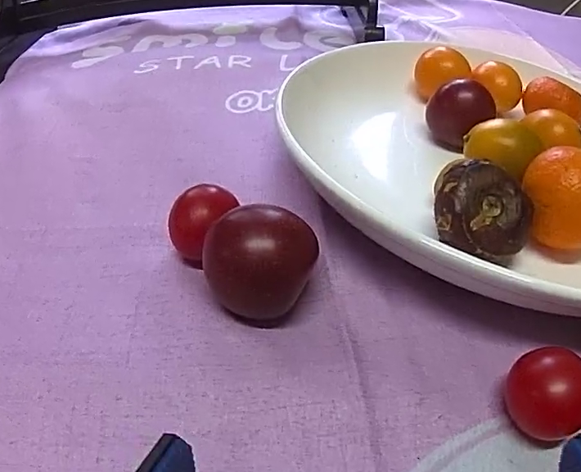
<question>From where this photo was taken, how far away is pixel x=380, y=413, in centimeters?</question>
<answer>15.1 centimeters</answer>
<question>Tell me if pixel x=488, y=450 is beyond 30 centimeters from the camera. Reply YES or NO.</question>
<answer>NO</answer>
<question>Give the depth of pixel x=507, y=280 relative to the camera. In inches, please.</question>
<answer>5.9 inches</answer>
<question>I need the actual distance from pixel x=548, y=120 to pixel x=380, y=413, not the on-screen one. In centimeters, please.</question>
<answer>18.7 centimeters</answer>
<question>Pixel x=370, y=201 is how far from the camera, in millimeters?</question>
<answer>227 millimeters</answer>
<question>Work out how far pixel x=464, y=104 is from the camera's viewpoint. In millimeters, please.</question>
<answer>252 millimeters</answer>
